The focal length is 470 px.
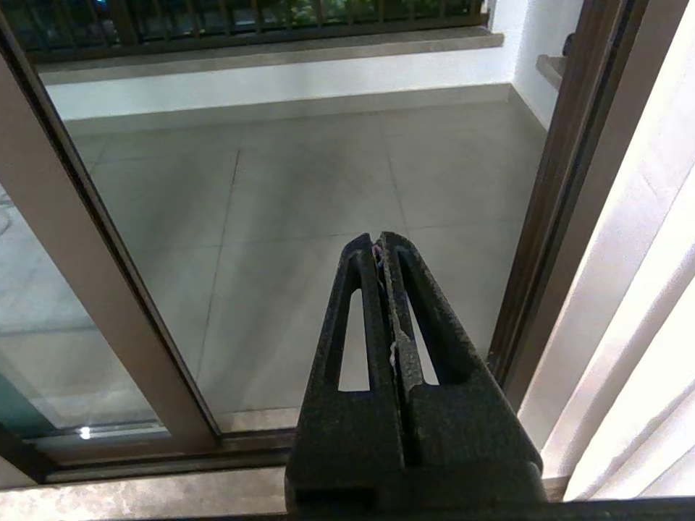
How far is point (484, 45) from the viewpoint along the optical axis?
81.76 inches

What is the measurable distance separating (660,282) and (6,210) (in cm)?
78.1

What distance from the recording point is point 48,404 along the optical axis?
3.231ft

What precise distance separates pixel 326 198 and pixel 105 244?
1.138 metres

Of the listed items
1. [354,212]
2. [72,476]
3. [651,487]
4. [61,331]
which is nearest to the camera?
[651,487]

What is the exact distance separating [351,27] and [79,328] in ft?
5.958

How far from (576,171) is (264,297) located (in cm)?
100.1

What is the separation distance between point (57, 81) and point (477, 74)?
6.202 ft

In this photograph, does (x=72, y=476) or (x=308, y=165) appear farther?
(x=308, y=165)

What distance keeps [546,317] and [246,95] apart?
1844 mm

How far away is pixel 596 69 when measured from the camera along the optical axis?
1.622ft

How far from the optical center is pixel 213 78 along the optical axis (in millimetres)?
2066

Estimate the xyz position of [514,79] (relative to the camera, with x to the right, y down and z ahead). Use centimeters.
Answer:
(78.4, -85.1, 219.3)

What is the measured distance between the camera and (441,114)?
2092 mm

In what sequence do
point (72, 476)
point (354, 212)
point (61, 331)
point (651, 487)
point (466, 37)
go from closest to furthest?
point (651, 487) → point (61, 331) → point (72, 476) → point (354, 212) → point (466, 37)

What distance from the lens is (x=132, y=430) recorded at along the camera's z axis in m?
1.057

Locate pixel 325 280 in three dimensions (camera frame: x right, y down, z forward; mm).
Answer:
(-70, 61, 1423)

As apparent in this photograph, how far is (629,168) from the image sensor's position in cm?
49.3

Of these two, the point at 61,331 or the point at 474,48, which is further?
the point at 474,48

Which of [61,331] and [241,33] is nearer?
[61,331]

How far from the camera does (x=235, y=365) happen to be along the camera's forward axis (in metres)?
1.229

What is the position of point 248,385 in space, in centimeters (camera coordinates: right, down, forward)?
(-25.5, 32.0, 118.4)

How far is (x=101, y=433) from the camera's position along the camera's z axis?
104.9 cm
